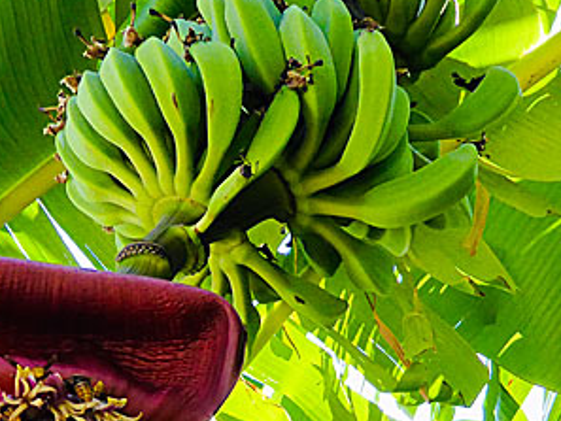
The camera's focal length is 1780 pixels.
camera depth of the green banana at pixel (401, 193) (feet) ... 4.3
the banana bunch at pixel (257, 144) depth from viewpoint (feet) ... 4.3
